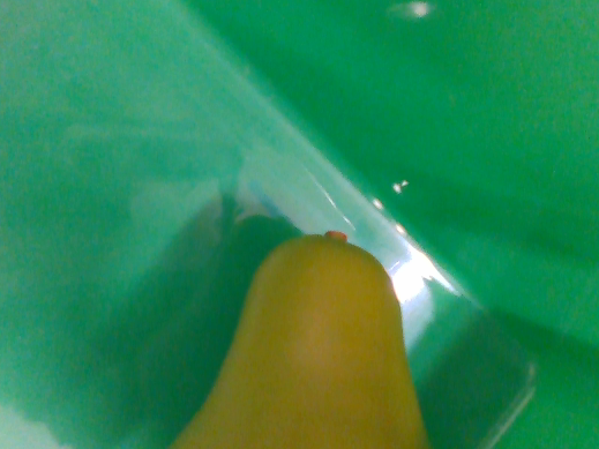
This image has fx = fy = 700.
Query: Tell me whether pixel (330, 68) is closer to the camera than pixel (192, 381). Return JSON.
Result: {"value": true}
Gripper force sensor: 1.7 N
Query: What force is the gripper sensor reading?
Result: 1.7 N
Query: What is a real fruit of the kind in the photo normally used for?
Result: It is normally eaten as food.
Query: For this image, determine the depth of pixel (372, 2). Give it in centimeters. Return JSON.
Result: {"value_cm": 11.6}
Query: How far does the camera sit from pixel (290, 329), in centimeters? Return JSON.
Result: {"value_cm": 13.0}
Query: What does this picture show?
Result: It shows a close-up of the narrow end of a yellowish-green pear against a shiny green surface.
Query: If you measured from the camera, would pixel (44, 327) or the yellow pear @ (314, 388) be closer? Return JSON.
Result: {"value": "yellow pear @ (314, 388)"}
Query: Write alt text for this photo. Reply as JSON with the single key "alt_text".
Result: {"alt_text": "Top part of a yellow-green pear with a small reddish-brown stem, on a glossy green surface"}
